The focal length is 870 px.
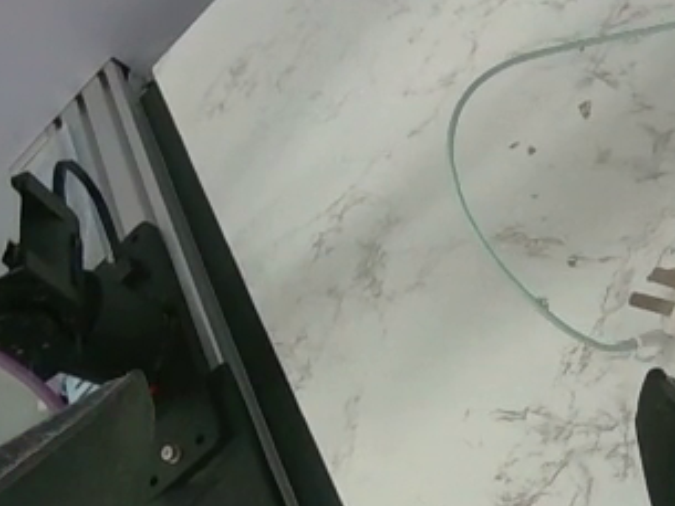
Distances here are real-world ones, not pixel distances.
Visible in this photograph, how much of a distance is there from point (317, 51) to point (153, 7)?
0.231m

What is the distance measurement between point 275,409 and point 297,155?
0.167 m

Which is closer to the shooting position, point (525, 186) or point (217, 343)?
point (525, 186)

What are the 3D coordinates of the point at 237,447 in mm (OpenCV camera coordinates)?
(-55, 108, 483)

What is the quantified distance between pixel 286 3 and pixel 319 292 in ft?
0.813

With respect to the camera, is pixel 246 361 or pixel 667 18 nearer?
pixel 667 18

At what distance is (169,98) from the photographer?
685 millimetres

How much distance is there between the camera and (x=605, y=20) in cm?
44.4

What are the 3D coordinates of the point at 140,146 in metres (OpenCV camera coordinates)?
(-0.150, -0.081, 0.680)

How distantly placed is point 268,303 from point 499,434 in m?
0.183

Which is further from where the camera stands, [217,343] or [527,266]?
[217,343]

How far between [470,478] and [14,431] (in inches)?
15.07

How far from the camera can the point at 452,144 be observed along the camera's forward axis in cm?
47.6

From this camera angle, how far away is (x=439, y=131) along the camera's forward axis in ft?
1.601

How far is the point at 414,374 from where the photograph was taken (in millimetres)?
431

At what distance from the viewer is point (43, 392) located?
0.512 metres

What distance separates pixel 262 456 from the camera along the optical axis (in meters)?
0.473

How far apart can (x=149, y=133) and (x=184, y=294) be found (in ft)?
0.606

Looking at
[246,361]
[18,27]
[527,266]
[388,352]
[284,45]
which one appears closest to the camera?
[527,266]

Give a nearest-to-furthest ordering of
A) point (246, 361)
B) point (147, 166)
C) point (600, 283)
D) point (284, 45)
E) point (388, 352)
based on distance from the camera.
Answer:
point (600, 283)
point (388, 352)
point (246, 361)
point (284, 45)
point (147, 166)

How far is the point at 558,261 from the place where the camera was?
1.323ft

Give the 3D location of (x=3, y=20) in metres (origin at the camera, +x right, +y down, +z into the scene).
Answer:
(-0.267, -0.186, 0.719)

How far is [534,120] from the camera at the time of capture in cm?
44.7
